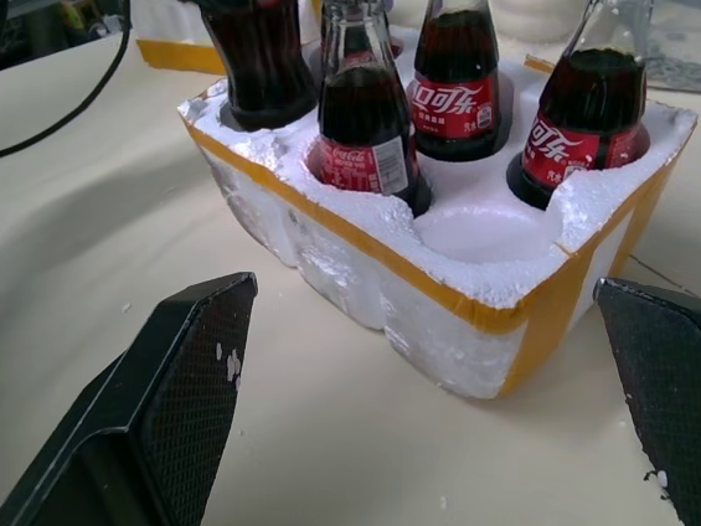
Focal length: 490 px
the spot at (78,212)-the spot at (674,370) closer to camera:
The spot at (674,370).
real distance the spot at (187,226) to the spot at (78,212):
11 centimetres.
distance from camera to the spot at (178,20):
55 centimetres.
farther from camera (the spot at (642,45) vs the spot at (403,416)):
The spot at (403,416).
deeper object, the spot at (187,226) vs the spot at (602,294):
The spot at (187,226).
estimated 3D distance, the spot at (642,45) to the spot at (602,294):
17 centimetres.
3D distance between the spot at (178,20) and the spot at (403,416):
51 centimetres.
